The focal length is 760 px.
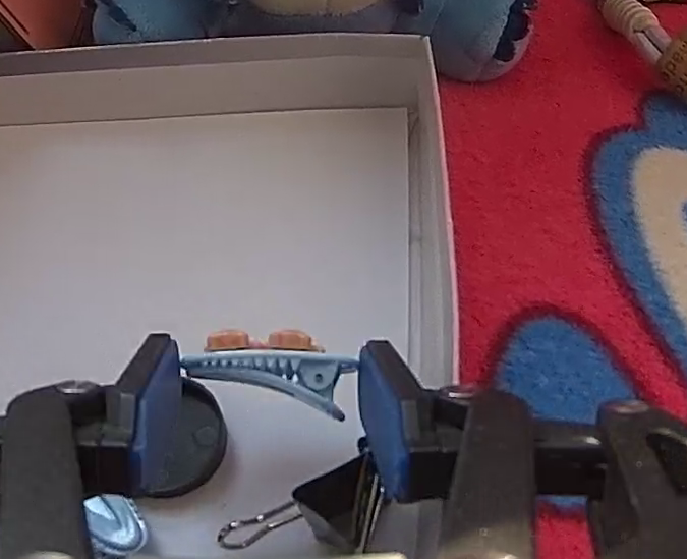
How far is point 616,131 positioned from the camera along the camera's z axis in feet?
0.797

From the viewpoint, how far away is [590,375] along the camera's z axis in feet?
0.640

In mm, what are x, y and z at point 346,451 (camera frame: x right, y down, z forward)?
(1, 43, 188)

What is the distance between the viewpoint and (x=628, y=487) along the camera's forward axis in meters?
0.076

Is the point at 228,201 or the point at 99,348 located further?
the point at 228,201

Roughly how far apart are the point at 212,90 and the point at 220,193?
0.124 ft

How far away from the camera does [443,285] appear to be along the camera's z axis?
178 mm

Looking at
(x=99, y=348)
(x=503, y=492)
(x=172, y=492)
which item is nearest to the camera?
(x=503, y=492)

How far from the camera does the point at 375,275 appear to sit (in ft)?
0.707

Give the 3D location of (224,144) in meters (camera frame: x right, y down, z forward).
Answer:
(-0.039, -0.045, 0.247)

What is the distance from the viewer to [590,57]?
0.268 metres

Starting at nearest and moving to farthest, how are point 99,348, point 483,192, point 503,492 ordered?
point 503,492
point 99,348
point 483,192

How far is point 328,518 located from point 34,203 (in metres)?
0.152

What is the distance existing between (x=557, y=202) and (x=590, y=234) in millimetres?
16

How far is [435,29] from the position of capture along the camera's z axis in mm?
251

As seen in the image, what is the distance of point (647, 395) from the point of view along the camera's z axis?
0.624ft

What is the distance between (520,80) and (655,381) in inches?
4.83

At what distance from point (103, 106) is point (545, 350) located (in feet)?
0.553

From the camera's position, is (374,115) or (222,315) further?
(374,115)

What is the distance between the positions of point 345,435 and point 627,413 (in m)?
0.107

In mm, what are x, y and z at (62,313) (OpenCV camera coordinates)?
(-83, 11, 215)

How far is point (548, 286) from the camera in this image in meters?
0.212
